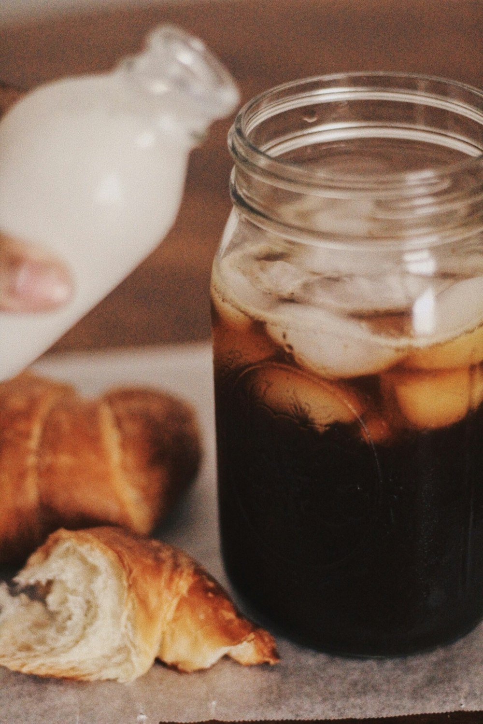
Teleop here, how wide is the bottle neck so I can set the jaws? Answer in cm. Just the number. 3.4
